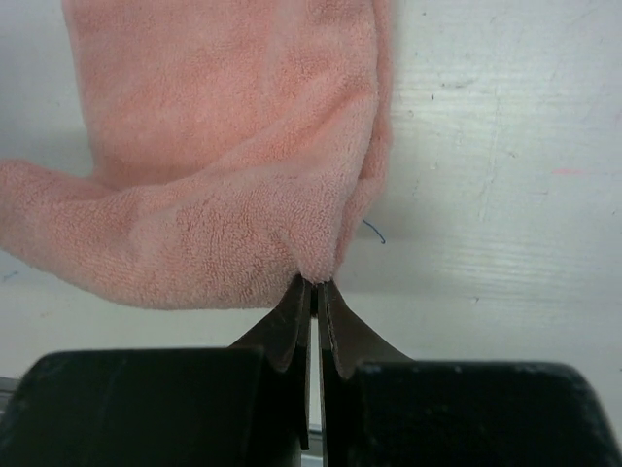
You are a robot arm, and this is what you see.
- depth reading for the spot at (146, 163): 23.0 centimeters.
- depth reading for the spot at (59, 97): 24.1 centimeters.
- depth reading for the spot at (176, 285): 16.3 centimeters.
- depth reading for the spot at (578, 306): 21.0 centimeters.
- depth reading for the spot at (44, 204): 17.4 centimeters.
